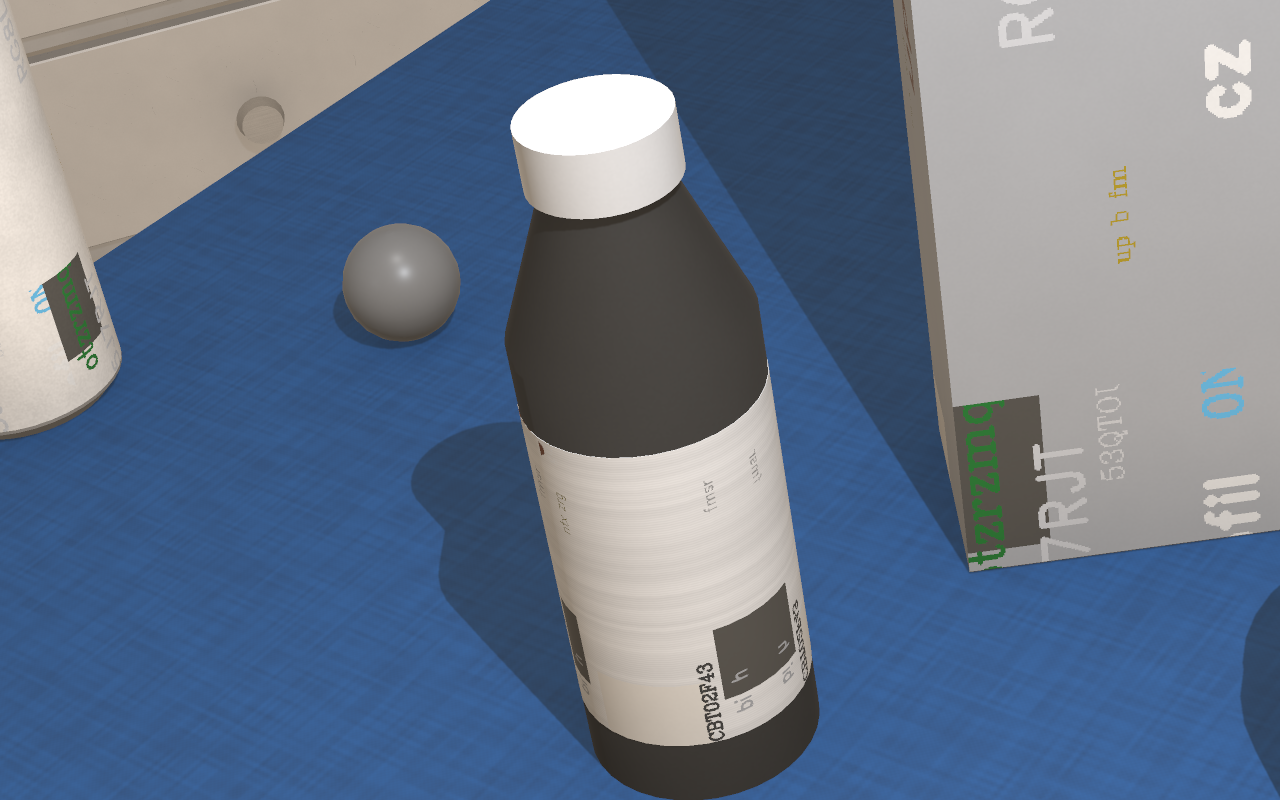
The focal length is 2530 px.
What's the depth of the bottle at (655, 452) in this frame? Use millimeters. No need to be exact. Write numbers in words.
four hundred sixty-six millimetres
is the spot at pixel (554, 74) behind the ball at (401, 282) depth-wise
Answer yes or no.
yes
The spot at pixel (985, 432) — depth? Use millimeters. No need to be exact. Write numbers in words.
five hundred thirty-nine millimetres
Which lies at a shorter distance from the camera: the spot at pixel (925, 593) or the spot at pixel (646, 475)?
the spot at pixel (646, 475)
